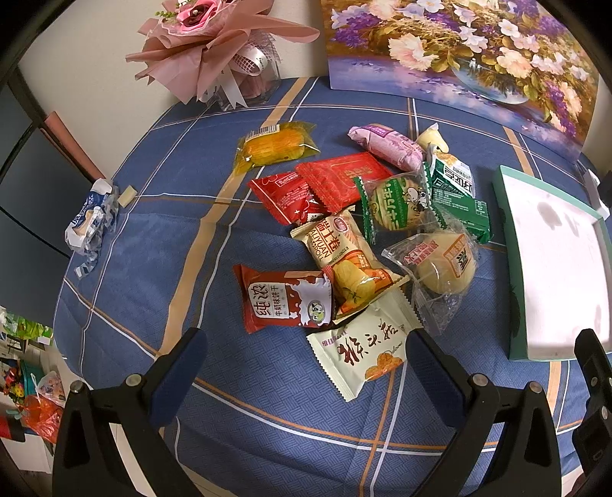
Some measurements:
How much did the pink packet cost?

The photo doesn't show what the pink packet cost.

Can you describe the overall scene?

A group of wrapped snacks in various colours lies on a table with a blue cloth patterned with orange and white lines. A wrapped bouquet and a painting of flowers stand at the back, and a white panel with a green edge is on the right. Dark gripper parts show at the bottom corners.

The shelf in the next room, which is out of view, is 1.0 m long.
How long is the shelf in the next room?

1.0 m

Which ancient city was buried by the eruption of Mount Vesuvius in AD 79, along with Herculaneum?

Pompeii

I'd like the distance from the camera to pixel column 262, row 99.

14.9 in.

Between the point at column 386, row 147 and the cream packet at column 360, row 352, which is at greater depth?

The point at column 386, row 147.

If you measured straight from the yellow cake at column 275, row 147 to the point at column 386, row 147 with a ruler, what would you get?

5.2 in.

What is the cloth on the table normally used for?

Covering and protecting a table

